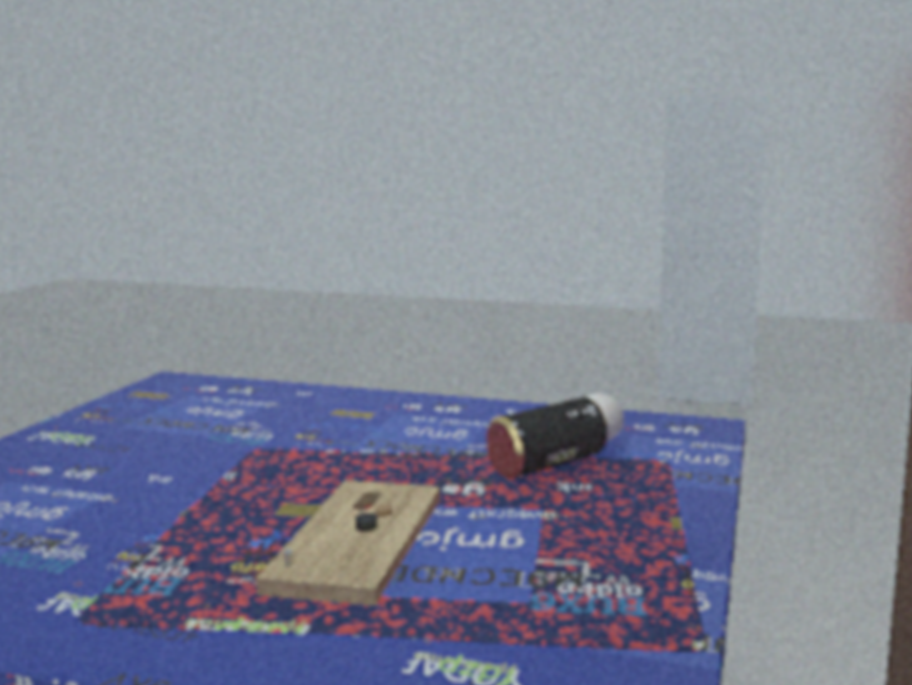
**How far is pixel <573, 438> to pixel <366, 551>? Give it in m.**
Approximately 0.274 m

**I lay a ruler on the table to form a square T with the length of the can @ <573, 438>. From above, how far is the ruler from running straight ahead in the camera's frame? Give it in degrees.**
Approximately 31 deg

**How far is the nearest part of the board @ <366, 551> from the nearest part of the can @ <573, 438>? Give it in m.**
Approximately 0.080 m

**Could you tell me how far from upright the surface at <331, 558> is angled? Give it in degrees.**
Approximately 90 deg

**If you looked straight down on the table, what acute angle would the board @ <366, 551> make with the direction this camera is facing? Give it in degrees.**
Approximately 14 deg

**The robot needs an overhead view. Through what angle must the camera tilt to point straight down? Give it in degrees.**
Approximately 76 deg

